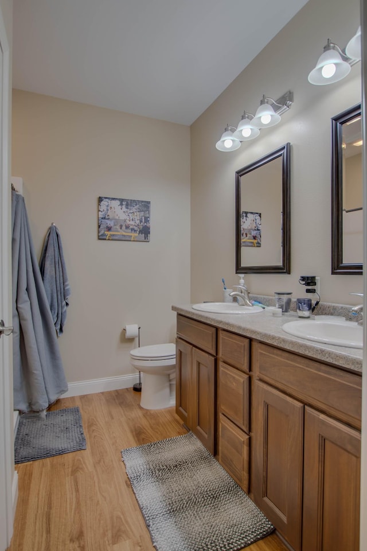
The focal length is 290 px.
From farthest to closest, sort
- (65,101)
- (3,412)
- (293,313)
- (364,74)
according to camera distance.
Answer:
(65,101)
(293,313)
(3,412)
(364,74)

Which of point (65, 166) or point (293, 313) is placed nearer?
point (293, 313)

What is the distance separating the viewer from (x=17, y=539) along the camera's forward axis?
1.24m

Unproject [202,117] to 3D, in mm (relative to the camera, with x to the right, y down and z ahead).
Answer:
(191, -1572, 2914)

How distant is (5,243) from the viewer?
122 centimetres

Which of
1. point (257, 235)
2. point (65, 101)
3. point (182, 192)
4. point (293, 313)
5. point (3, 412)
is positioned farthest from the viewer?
point (182, 192)

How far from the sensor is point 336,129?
1.51 metres

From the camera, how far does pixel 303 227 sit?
174 cm

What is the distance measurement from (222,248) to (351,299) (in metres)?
1.30

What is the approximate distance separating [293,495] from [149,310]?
2.12 meters

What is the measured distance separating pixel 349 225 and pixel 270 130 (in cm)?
95

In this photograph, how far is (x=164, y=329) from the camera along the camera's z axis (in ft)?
10.1

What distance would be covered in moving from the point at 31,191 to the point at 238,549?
2753 mm

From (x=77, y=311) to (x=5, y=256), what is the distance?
61.6 inches

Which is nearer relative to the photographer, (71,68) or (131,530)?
(131,530)

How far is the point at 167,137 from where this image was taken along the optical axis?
3.08 meters

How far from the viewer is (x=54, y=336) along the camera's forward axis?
2420 mm

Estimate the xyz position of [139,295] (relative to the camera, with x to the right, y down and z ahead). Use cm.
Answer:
(-44, 20, 297)

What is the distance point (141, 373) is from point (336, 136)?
8.50 ft

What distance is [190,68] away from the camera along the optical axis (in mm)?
2264

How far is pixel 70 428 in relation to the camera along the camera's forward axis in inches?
83.7

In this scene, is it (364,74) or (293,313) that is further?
(293,313)

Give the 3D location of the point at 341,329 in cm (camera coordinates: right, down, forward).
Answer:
(69, 24, 128)
